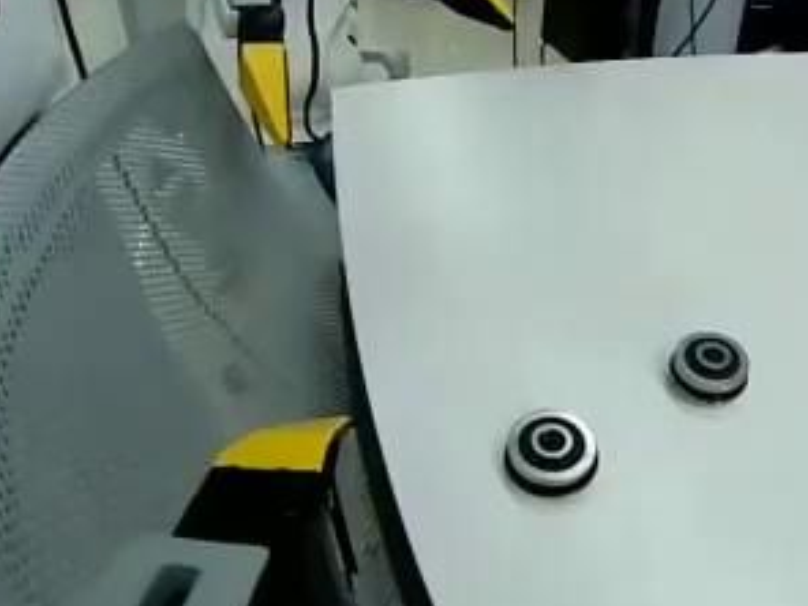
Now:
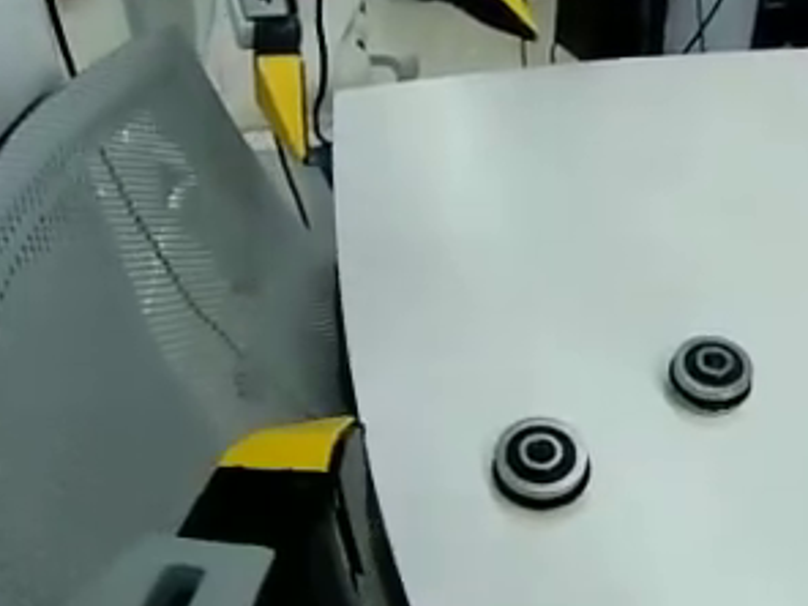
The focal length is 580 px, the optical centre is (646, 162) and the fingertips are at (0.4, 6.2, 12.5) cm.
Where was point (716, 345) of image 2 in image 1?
[714, 340]
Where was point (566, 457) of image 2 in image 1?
[575, 446]
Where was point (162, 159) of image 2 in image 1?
[164, 155]
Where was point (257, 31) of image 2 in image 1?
[242, 20]
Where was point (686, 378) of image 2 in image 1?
[687, 371]
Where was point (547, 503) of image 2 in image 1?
[557, 490]
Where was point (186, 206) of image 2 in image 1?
[180, 195]
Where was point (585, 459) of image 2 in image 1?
[594, 449]
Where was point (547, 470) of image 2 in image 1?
[557, 459]
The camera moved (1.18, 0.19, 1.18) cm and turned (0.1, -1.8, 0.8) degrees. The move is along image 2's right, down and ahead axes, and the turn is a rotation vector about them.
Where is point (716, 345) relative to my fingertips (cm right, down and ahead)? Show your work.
In image 1: (714, 340)
Lens distortion: small
Without the rotation = (714, 340) rotated by (-0.1, 1.8, -0.8) degrees = (735, 341)
Shift in x = 735 - 716 = 19 px
Pixels from centre = 735 - 646 = 89 px
Depth = (focal length * move right - pixels from centre * move ahead) / shift = (580 * 1.18 - 89 * 1.18) / 19 = (684.4 - 105.02) / 19 = 579.38 / 19 = 30.5 cm
Right of the camera ≈ 3.8 cm
Down from the camera ≈ 10.0 cm
From the fingertips = (right, down, depth) - fingertips = (3.8, 10.0, 30.5) - (0.4, 6.2, 12.5) = (3.4, 3.8, 18.0) cm
Between the fingers? no
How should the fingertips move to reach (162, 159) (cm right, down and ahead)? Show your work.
In image 1: (164, 155)
Lens distortion: too large to triangulate
Depth by eye ≈ 20.7 cm
Right of the camera ≈ -23.3 cm
Down from the camera ≈ -0.1 cm
From the fingertips = (right, down, depth) - fingertips = (-23.3, -0.1, 20.7) - (0.4, 6.2, 12.5) = (-23.7, -6.3, 8.2) cm
Between the fingers? no
